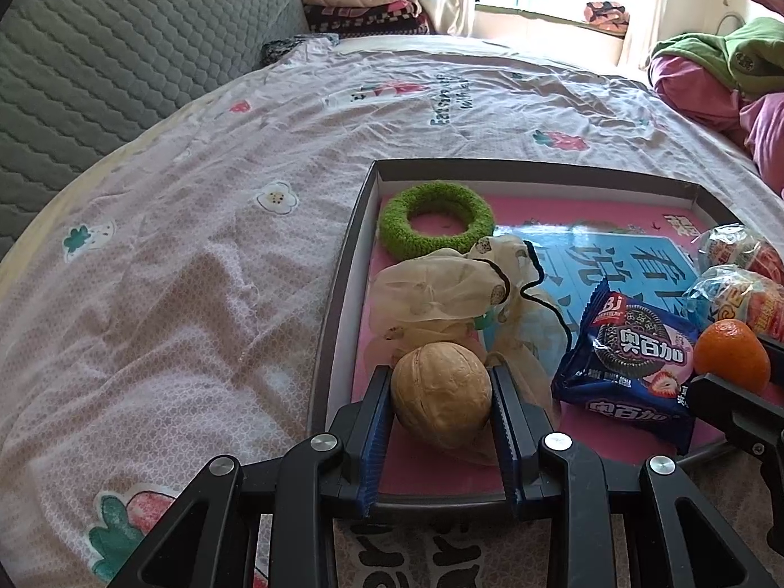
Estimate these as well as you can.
Planning a pinch grasp on the walnut: how wide is it? (in millimetres) Return JSON.
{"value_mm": 30}
Which has the larger depth value, the bed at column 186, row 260 or the tray? Return JSON.
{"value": "bed"}
From this vantage point, how far off is the walnut? (in millimetres) Return JSON.
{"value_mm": 98}
Estimate how far the bed lies from the tray at column 337, row 328 in the physical scene. (in millimetres) Return JSON.
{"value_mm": 134}
